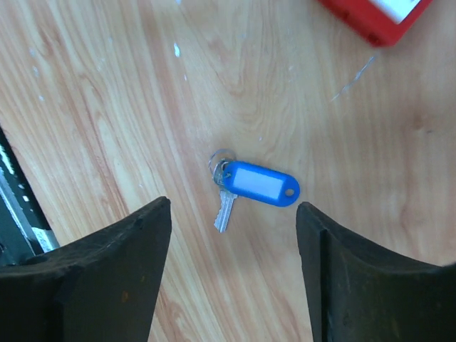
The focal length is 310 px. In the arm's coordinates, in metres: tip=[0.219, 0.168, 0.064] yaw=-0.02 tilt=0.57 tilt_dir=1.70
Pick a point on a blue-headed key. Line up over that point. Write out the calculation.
Blue-headed key: at (258, 182)
Going straight down, the gripper lands at: (242, 178)
Offset right in the image ≈ 0.010 m
Offset up in the image ≈ -0.003 m
Image right, in the arm's axes = (cos(yaw), sin(yaw)) = (cos(-0.02), sin(-0.02)) = (1.000, -0.020)
Image up, in the arm's axes = (-sin(yaw), cos(yaw)) = (0.020, 1.000)
Move = offset right · image right + offset up · image up = 0.010 · (1.000, -0.020) + (-0.003) · (0.020, 1.000) = (0.010, -0.003) m
Goal = tip + move = (0.219, 0.168) + (0.010, -0.003) = (0.229, 0.165) m
Distance to move = √(0.010² + (-0.003)²) = 0.010 m
Lined up already (within 0.02 m)? 0.010 < 0.02, so yes
